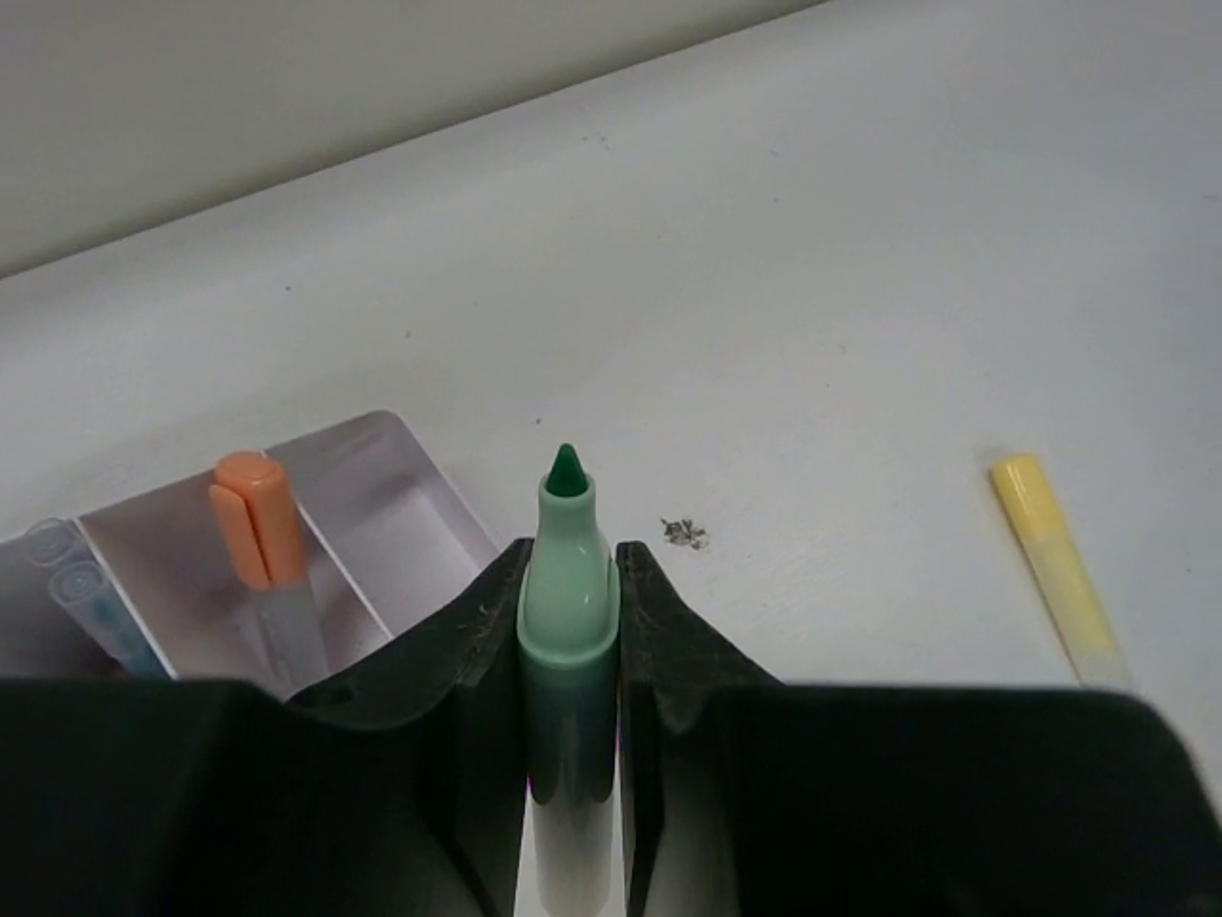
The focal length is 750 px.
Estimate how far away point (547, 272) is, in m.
0.39
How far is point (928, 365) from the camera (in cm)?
40.1
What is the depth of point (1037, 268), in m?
0.44
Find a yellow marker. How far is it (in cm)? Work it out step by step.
Location: (1020, 482)
Edge pixels: (1039, 586), (1083, 567)
Span in the image = sqrt((1083 - 1039)**2 + (586 - 567)**2) = 48 px
Physical span ~ 2.4 cm
Distance = focal length * physical span / span in the image = 750 * 2.4 / 48 = 37.5 cm
